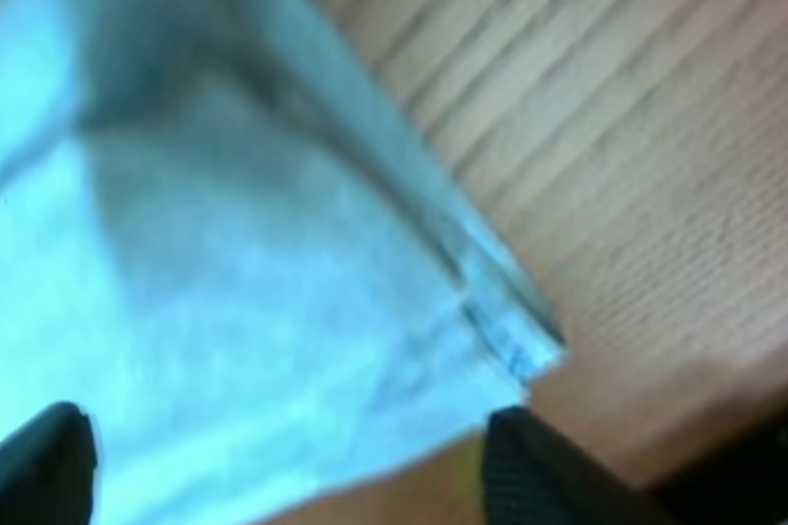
**Would the light blue fabric at (148, 230) remain out ahead of the end effector after it moves 3 cm forward? Reply YES or NO.**
YES.

**Do we move right or left to line up with the light blue fabric at (148, 230)?**
Left.

